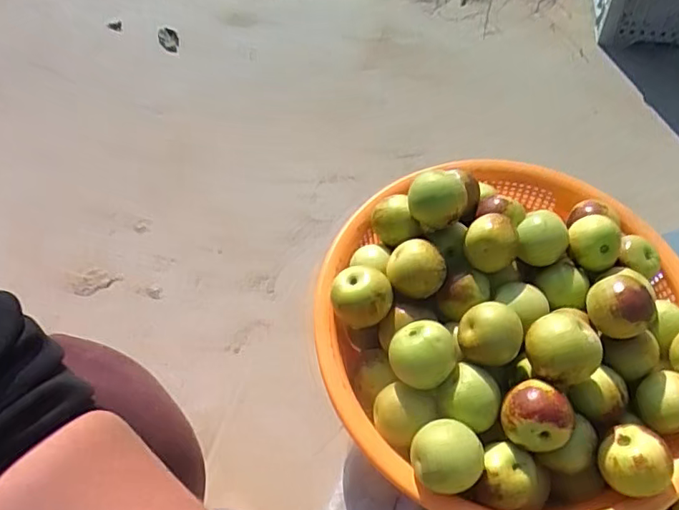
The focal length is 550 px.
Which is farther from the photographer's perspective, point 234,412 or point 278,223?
point 278,223

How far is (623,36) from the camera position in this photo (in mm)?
1348

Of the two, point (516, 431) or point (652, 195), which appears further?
point (652, 195)

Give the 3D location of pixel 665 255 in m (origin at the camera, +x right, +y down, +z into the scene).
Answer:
(0.238, 0.000, 0.390)

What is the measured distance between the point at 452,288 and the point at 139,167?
1.02 meters

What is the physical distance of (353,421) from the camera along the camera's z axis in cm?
32.5

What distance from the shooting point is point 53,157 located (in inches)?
51.32

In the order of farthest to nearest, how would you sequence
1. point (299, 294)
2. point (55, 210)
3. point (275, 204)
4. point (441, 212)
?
point (55, 210) > point (275, 204) > point (299, 294) > point (441, 212)

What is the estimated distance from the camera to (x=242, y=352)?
90.8 centimetres

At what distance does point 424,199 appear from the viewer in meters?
0.35

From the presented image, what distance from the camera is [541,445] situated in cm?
30.0

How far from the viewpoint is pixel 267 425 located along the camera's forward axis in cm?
85.5

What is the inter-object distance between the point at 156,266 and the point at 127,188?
0.31m

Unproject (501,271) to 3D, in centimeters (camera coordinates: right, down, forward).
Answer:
(10.9, 1.1, 36.6)

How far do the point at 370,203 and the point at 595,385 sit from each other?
0.19m

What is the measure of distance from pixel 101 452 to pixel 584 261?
1.009 feet

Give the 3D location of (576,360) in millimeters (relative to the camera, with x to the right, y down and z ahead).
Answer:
(132, 59, 302)

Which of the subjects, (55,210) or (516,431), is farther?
(55,210)

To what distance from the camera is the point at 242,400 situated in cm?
87.4

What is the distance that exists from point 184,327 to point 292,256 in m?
0.25

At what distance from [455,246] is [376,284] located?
0.223 feet

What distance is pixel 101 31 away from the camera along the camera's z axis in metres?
1.95

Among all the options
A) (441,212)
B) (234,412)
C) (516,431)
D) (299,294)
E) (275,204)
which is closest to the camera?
(516,431)
